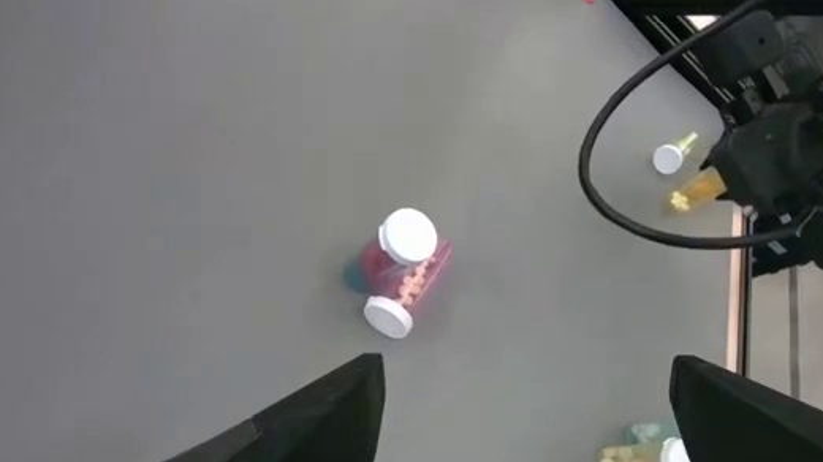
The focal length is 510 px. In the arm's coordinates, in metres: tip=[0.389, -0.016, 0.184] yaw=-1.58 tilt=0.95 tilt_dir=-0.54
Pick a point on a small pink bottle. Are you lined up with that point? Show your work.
Small pink bottle: pixel (404, 258)
Going straight down, the gripper lands at: (294, 455)
Offset right in the image ~ 0.018 m
Offset up in the image ~ 0.080 m
Image right, in the arm's axes = (cos(yaw), sin(yaw)) = (cos(-1.58), sin(-1.58)) = (-0.009, -1.000)
Image up, in the arm's axes = (-sin(yaw), cos(yaw)) = (1.000, -0.009)
Move = offset right * image right + offset up * image up = 0.018 * (-0.009, -1.000) + 0.080 * (1.000, -0.009) = (0.080, -0.019) m
Goal = tip + move = (0.389, -0.016) + (0.080, -0.019) = (0.469, -0.035) m
Length of the move = sqrt(0.080**2 + (-0.019)**2) = 0.082 m
Lined up (within 0.02 m)? 0.082 >= 0.02, so no
